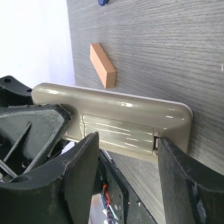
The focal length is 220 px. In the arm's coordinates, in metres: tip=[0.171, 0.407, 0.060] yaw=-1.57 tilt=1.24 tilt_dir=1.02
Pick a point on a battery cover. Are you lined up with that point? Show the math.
Battery cover: at (118, 133)
Where the gripper would land if lowered straight down: (141, 138)
Offset right in the picture ≈ -0.014 m
Offset up in the picture ≈ -0.001 m
Picture right, in the arm's axes = (cos(yaw), sin(yaw)) = (cos(-1.57), sin(-1.57)) = (0.001, -1.000)
Picture up, in the arm's axes = (-sin(yaw), cos(yaw)) = (1.000, 0.001)
Move = offset right × picture right + offset up × picture up = -0.014 × (0.001, -1.000) + (-0.001) × (1.000, 0.001) = (-0.001, 0.014) m
New position = tip + move = (0.171, 0.407) + (-0.001, 0.014) = (0.170, 0.421) m
Distance to move = √((-0.001)² + 0.014²) = 0.014 m
Lined up (within 0.02 m)? 0.014 < 0.02, so yes
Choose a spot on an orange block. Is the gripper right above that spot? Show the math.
Orange block: at (103, 65)
Where the gripper would land if lowered straight down: (141, 138)
Offset right in the picture ≈ -0.155 m
Offset up in the picture ≈ 0.028 m
Picture right, in the arm's axes = (cos(yaw), sin(yaw)) = (cos(-1.57), sin(-1.57)) = (0.001, -1.000)
Picture up, in the arm's axes = (-sin(yaw), cos(yaw)) = (1.000, 0.001)
Move = offset right × picture right + offset up × picture up = -0.155 × (0.001, -1.000) + 0.028 × (1.000, 0.001) = (0.028, 0.155) m
New position = tip + move = (0.171, 0.407) + (0.028, 0.155) = (0.199, 0.562) m
Distance to move = √(0.028² + 0.155²) = 0.158 m
Lined up (within 0.02 m)? 0.158 ≥ 0.02, so no
